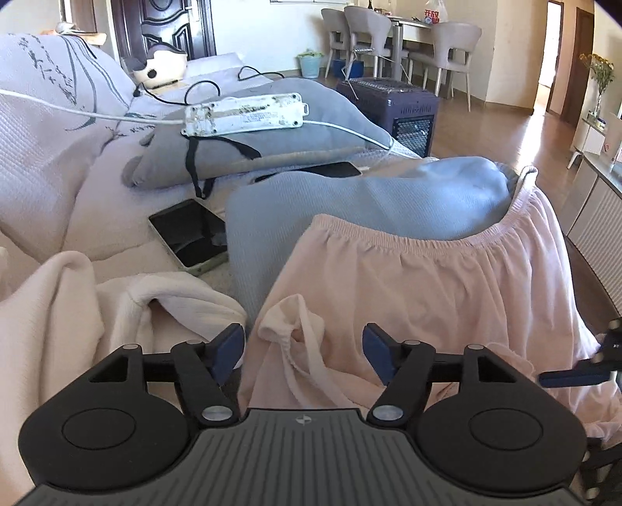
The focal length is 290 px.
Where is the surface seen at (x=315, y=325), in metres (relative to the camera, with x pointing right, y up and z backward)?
(0.007, -0.044, -0.186)

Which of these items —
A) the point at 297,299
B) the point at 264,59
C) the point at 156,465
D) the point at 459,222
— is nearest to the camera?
the point at 156,465

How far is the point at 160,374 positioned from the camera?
0.280 ft

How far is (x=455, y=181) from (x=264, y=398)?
10.44 inches

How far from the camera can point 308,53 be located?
265.2 centimetres

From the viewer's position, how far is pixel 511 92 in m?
2.177

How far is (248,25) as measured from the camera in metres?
2.305

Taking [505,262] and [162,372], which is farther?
[505,262]

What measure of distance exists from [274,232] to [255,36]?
3242 mm

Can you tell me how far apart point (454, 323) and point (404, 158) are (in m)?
0.322

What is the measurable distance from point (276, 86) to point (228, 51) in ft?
9.123

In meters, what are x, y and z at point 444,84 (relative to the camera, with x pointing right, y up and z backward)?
(1.367, 1.694, -2.224)

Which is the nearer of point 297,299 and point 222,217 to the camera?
point 297,299

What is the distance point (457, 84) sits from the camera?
2.223m

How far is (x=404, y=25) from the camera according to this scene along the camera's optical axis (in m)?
1.713

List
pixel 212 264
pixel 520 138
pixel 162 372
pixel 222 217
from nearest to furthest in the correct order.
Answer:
pixel 162 372, pixel 212 264, pixel 222 217, pixel 520 138

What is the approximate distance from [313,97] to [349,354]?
0.433 metres

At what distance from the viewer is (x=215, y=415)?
5.8 cm

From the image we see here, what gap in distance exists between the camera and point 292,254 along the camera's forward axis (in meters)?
0.216

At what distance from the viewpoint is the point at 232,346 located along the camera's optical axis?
0.119 meters

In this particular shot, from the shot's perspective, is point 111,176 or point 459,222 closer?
point 459,222

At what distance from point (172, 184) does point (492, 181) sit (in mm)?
403

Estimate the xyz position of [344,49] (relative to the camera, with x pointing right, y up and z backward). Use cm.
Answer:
(39.5, 205.6, -231.5)
